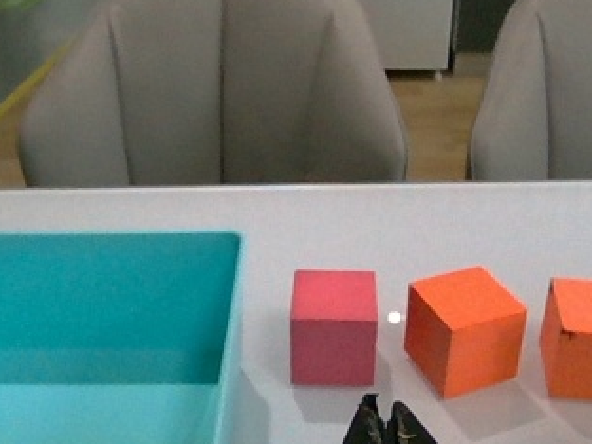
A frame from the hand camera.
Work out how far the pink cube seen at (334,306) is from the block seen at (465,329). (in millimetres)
Going straight from the pink cube seen at (334,306) to the block seen at (465,329) covers 87 mm.
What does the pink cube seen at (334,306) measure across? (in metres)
In reality, the pink cube seen at (334,306) is 0.057 m wide.
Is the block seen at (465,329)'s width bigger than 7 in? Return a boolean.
false
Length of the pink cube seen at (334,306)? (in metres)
The longest side of the pink cube seen at (334,306) is approximately 0.080 m.
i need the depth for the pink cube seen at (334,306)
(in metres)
Seen from the camera, the pink cube seen at (334,306) lies at a depth of 0.511 m.
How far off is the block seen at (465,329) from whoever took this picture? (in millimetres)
From the lens, the block seen at (465,329) is about 489 mm away.
